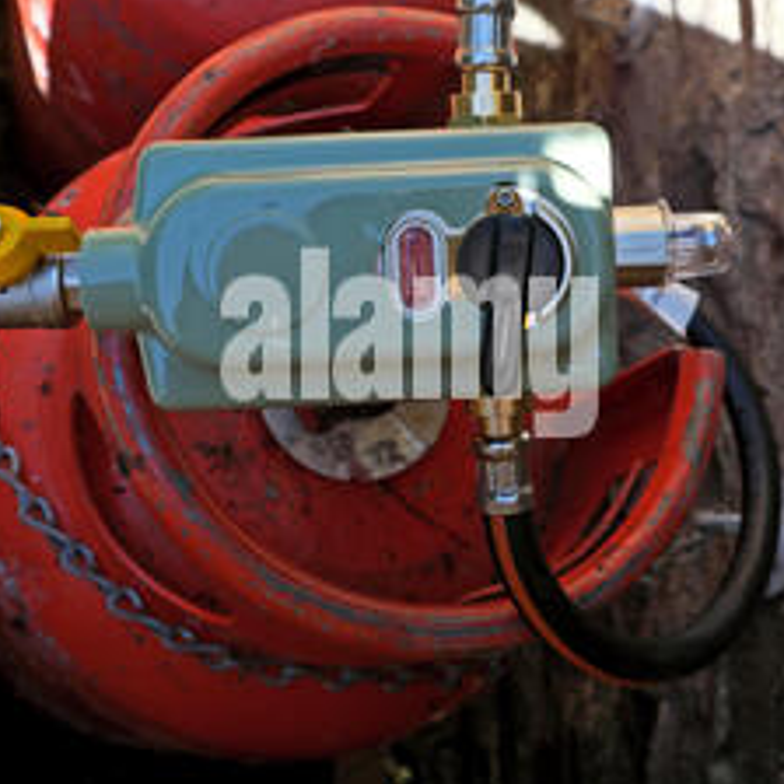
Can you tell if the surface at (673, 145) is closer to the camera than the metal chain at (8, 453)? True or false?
false
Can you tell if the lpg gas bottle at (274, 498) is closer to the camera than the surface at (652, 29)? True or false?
true
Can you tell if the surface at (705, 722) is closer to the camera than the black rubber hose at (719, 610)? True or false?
false
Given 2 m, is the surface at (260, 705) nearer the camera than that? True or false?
true
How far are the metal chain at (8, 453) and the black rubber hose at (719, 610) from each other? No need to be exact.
approx. 0.33 m
